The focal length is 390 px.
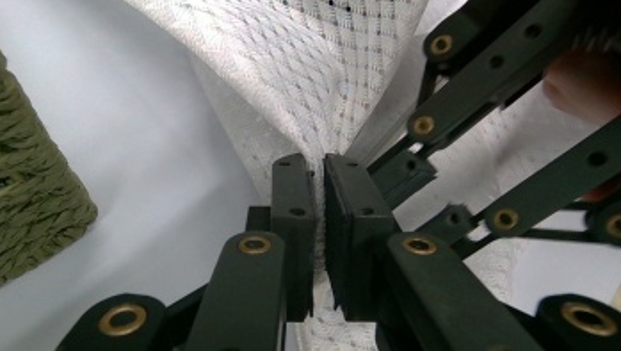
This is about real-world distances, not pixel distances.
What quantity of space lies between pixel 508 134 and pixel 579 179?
0.12m

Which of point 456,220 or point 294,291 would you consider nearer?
point 294,291

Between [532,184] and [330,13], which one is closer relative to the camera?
[532,184]

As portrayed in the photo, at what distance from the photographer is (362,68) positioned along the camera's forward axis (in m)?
0.13

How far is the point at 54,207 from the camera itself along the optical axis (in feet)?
0.31

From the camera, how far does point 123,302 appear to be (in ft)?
0.19

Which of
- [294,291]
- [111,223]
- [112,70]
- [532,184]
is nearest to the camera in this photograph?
[294,291]

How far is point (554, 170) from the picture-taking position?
0.322 ft

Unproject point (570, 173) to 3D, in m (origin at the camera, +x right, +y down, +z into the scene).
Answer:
(0.062, 0.000, 0.096)

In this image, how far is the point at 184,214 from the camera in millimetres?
135

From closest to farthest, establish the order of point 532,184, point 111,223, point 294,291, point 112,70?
point 294,291 < point 532,184 < point 111,223 < point 112,70

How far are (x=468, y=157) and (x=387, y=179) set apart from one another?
0.10 m

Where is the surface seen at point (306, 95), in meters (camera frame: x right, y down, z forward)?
(-0.001, -0.024, 0.115)

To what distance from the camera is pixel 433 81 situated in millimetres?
124

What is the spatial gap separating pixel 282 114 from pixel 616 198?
8.4cm

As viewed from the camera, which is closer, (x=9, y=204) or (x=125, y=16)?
(x=9, y=204)

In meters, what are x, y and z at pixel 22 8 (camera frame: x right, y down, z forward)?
(-0.114, -0.066, 0.148)

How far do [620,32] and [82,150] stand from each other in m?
0.16

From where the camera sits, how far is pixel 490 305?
5.5 cm

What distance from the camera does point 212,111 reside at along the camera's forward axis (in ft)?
0.51

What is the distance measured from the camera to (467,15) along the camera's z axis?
0.12 meters

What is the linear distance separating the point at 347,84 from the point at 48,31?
0.12 m

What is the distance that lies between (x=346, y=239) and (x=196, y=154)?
0.09 m
